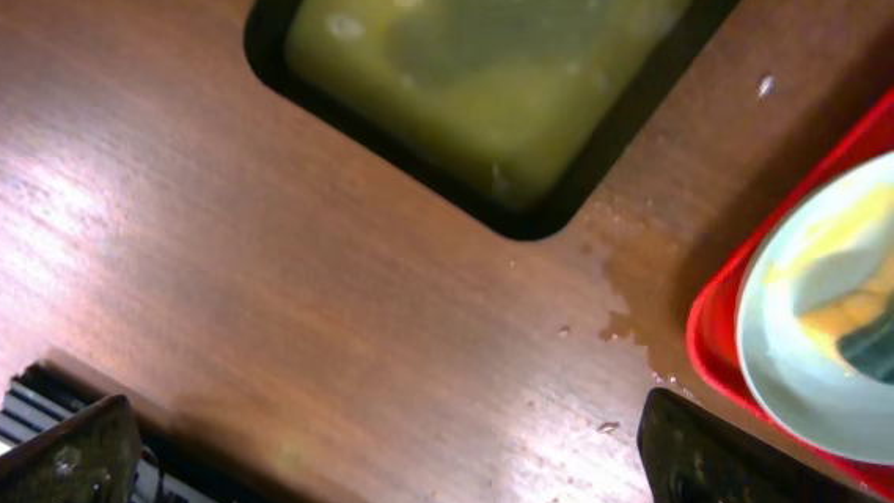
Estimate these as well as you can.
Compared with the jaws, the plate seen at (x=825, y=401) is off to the right.
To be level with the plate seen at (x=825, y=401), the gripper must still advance 16 cm.
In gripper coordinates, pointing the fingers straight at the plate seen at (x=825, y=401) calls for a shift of 26 cm right and 15 cm down.
